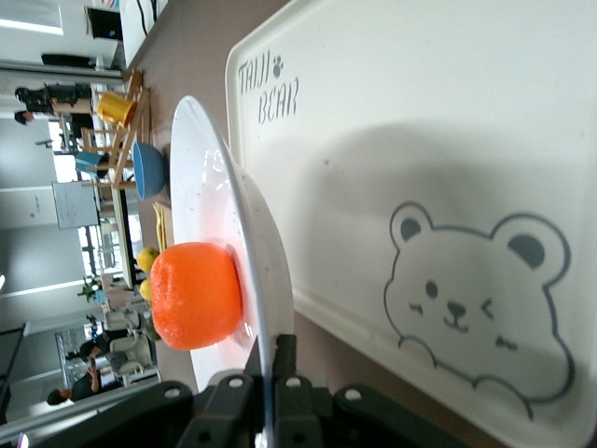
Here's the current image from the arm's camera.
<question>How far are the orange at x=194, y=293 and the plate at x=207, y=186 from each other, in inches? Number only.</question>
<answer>3.0</answer>
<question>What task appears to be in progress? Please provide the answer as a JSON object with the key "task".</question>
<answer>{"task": "The gripper appears to be handling a white dish with an orange fruit on it, beside a tray."}</answer>
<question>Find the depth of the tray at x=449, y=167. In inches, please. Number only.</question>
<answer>7.8</answer>
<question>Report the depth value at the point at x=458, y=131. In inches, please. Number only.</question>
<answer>7.5</answer>
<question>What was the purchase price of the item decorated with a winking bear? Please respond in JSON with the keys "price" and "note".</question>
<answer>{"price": null, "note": "The purchase price cannot be determined from the photo."}</answer>
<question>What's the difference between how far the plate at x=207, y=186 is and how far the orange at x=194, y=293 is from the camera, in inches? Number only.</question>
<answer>1.4</answer>
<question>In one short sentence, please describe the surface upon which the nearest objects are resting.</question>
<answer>The nearest objects are on a brown tabletop.</answer>
